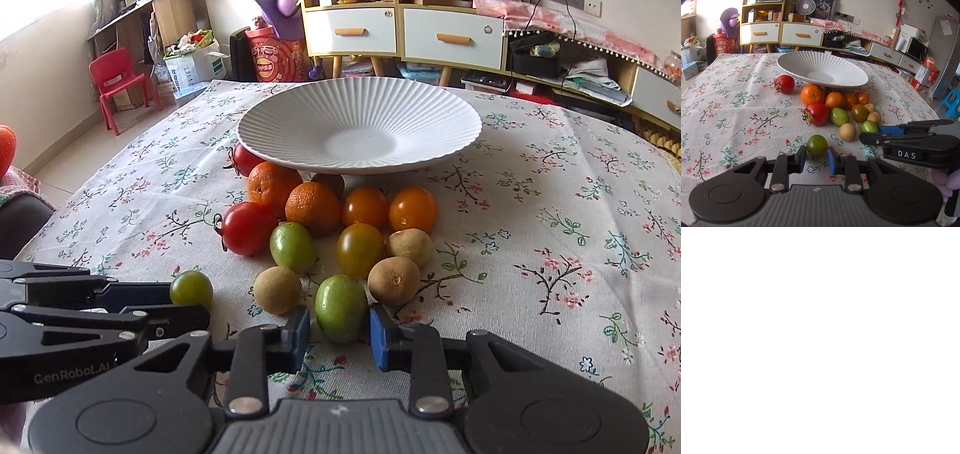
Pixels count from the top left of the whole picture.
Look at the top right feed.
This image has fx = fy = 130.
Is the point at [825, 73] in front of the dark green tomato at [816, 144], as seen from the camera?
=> No
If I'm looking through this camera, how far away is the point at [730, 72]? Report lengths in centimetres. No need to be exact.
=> About 27 cm
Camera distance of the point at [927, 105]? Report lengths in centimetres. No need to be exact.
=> About 35 cm
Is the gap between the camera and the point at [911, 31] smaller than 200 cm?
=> Yes
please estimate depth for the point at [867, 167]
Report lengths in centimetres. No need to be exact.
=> About 9 cm
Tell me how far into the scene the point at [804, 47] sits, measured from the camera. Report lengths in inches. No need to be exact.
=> About 44 in
